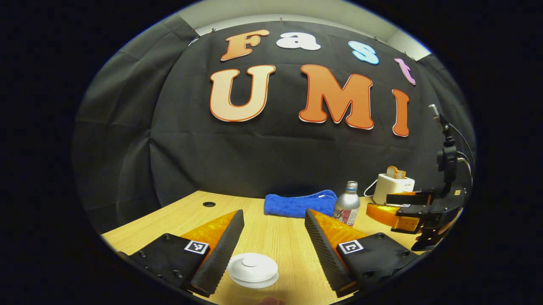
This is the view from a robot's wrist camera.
please estimate depth for point (202, 242)
Tell me briefly.
It's about 2.8 in away.
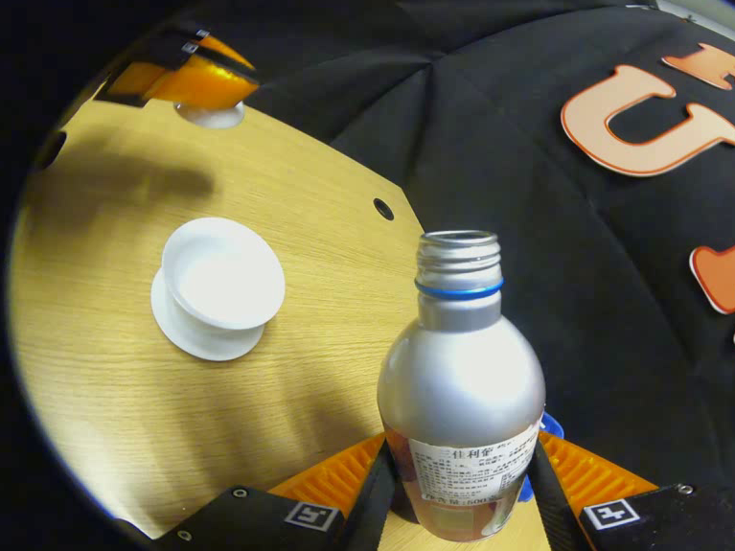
please estimate depth for the bottle @ (461, 378)
Tell me briefly.
It's about 3.2 in away.
